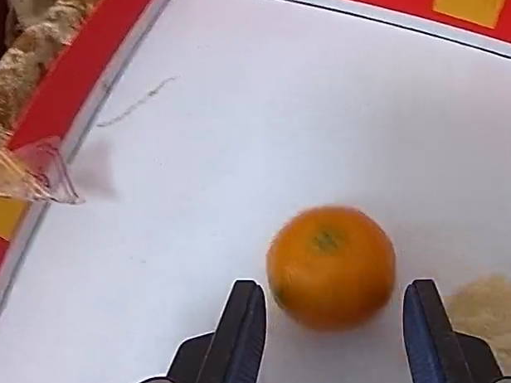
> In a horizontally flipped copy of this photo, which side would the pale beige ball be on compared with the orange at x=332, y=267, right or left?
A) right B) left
B) left
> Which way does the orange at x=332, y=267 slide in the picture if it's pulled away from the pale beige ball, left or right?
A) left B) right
A) left
